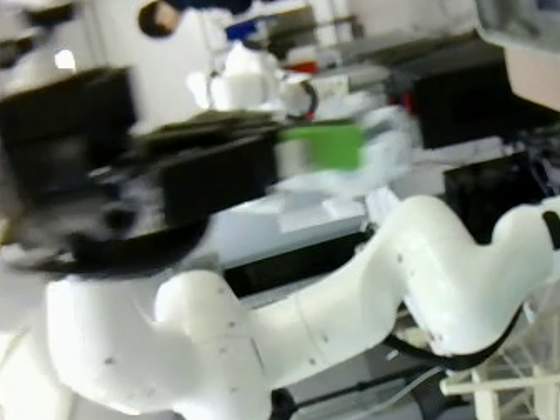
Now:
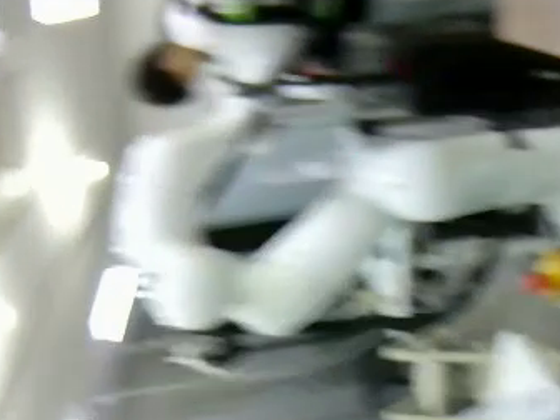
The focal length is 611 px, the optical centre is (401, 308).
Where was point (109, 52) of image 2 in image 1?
hidden
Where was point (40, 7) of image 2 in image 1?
hidden
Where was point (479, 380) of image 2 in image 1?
[531, 401]
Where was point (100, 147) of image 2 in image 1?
hidden
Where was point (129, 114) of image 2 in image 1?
hidden
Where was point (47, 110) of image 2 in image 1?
hidden
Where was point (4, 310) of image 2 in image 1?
[45, 392]
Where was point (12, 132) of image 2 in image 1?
hidden
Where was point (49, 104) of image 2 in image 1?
hidden
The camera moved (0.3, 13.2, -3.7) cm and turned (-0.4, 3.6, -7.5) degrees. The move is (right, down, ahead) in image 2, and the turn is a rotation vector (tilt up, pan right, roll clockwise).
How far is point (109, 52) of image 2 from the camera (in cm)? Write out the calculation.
Match in image 1: hidden, so can't triangulate
Estimated depth ~ 440.6 cm
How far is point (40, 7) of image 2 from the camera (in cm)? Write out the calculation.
Match in image 1: hidden, so can't triangulate
Estimated depth ~ 293.2 cm
